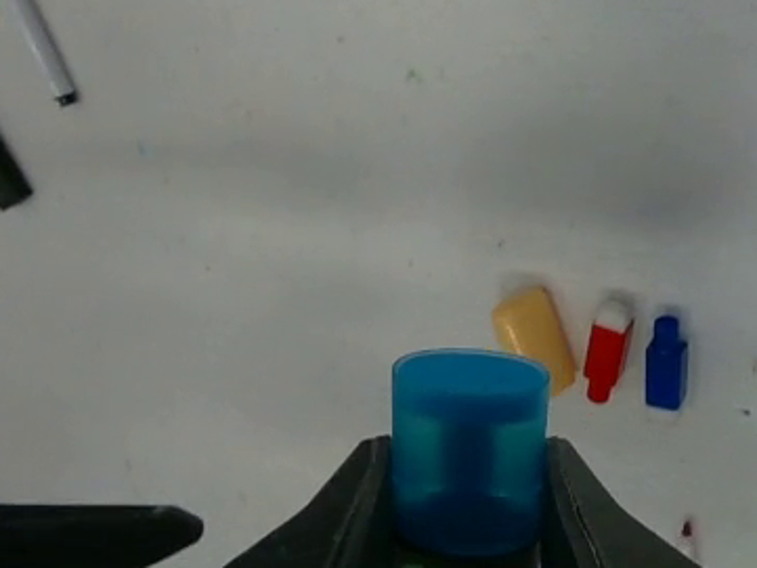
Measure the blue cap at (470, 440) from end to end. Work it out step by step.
Actual span ≈ 3.3 cm
Opposite edges: (470, 351), (470, 556)
Apparent span = 556 − 351 = 205 px
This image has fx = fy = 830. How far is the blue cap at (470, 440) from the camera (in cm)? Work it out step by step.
Depth = focal length × actual span ÷ apparent span = 830 × 3.3 ÷ 205 = 13.4 cm
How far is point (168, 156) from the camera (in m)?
0.378
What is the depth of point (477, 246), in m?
0.319
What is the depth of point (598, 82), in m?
0.269
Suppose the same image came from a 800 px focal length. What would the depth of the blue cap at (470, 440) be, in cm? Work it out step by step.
Depth = focal length × actual span ÷ apparent span = 800 × 3.3 ÷ 205 = 12.9 cm
